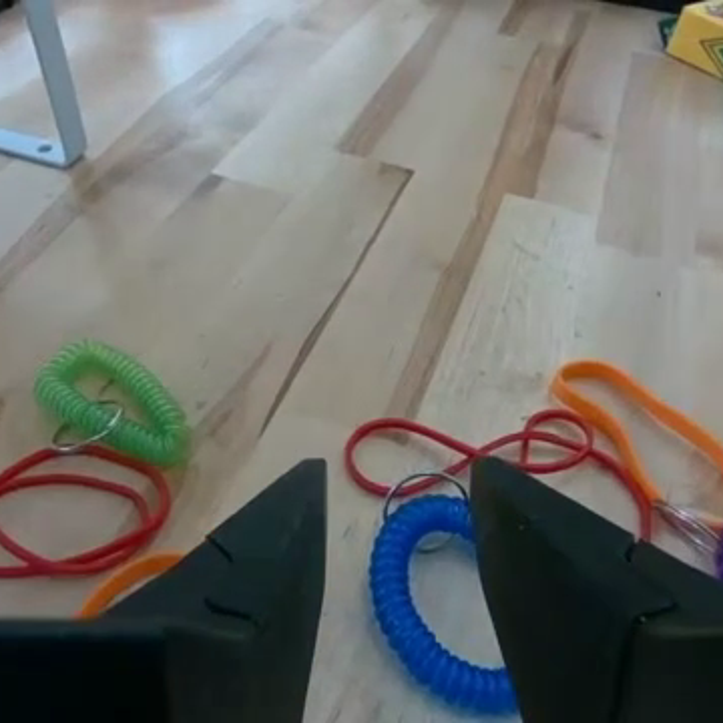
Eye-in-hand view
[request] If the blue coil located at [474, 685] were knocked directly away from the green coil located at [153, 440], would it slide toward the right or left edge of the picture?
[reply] right
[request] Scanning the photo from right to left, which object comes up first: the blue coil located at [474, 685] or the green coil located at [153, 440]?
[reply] the blue coil
